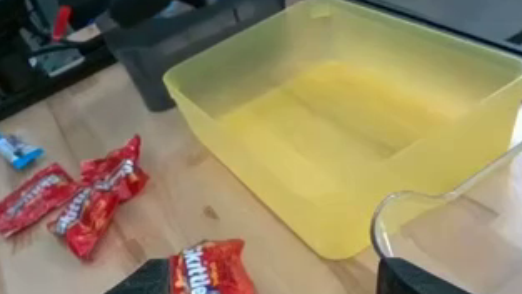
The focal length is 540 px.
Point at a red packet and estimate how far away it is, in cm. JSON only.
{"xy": [49, 189], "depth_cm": 47.5}
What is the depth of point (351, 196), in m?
0.315
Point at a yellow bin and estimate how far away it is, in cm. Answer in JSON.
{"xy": [349, 106], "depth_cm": 46.4}
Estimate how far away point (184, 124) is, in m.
0.502
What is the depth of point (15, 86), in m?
0.627
